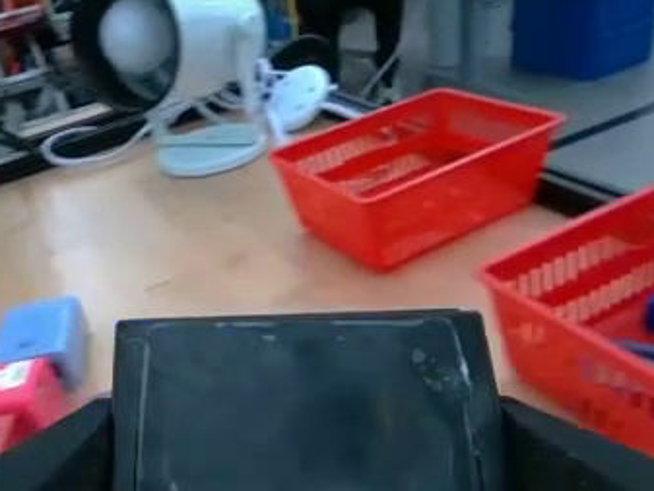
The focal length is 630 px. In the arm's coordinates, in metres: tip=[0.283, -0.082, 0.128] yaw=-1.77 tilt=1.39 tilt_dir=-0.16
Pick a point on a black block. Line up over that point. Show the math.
Black block: at (294, 420)
Spot straight below the gripper: (300, 419)
Error right in the picture ≈ 0.000 m
Error up in the picture ≈ -0.013 m
Picture right, in the arm's axes = (cos(yaw), sin(yaw)) = (cos(-1.77), sin(-1.77)) = (-0.198, -0.980)
Picture up, in the arm's axes = (-sin(yaw), cos(yaw)) = (0.980, -0.198)
Move = error right * picture right + error up * picture up = 0.000 * (-0.198, -0.980) + (-0.013) * (0.980, -0.198) = (-0.013, 0.003) m
Goal = tip + move = (0.283, -0.082) + (-0.013, 0.003) = (0.270, -0.079) m
Distance to move = sqrt((-0.013)^2 + 0.003^2) = 0.013 m
Lined up before the move (within 0.02 m)? 0.013 < 0.02, so yes
